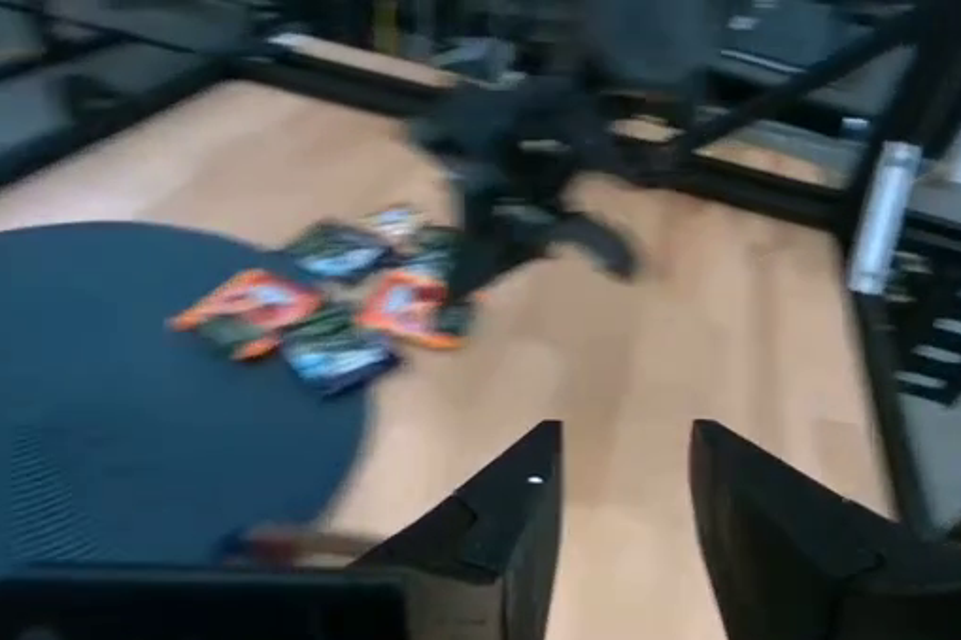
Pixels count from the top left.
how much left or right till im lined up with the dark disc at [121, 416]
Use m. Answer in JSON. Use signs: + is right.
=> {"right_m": -0.269}
